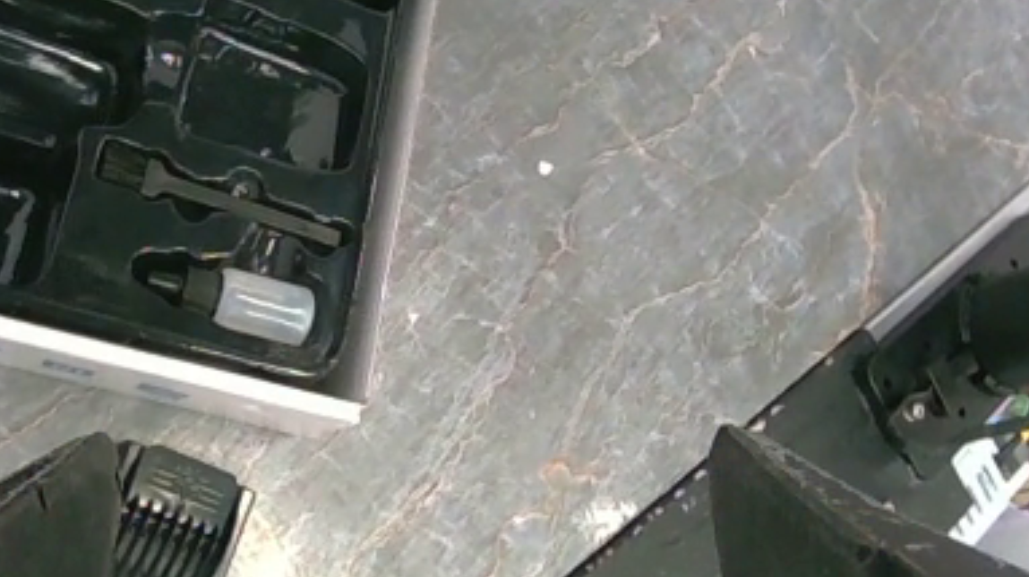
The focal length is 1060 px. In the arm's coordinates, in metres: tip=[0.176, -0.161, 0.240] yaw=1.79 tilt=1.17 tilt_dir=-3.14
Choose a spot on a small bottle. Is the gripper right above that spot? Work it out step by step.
Small bottle: pixel (256, 307)
Where the gripper would land: (108, 515)
Offset right in the picture ≈ 0.031 m
Offset up in the picture ≈ 0.063 m
Picture right, in the arm's axes = (cos(yaw), sin(yaw)) = (cos(1.79), sin(1.79)) = (-0.217, 0.976)
Picture up, in the arm's axes = (-sin(yaw), cos(yaw)) = (-0.976, -0.217)
Move = offset right × picture right + offset up × picture up = 0.031 × (-0.217, 0.976) + 0.063 × (-0.976, -0.217) = (-0.068, 0.017) m
Goal = tip + move = (0.176, -0.161) + (-0.068, 0.017) = (0.108, -0.144) m
Length of the move = √((-0.068)² + 0.017²) = 0.070 m
Lined up (within 0.02 m)? 0.070 ≥ 0.02, so no
